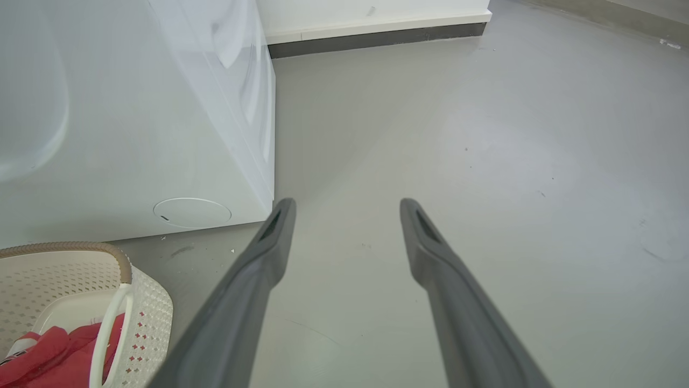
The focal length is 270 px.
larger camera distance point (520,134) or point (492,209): Point (520,134)
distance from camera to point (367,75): 78.4 cm
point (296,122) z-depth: 69.5 cm
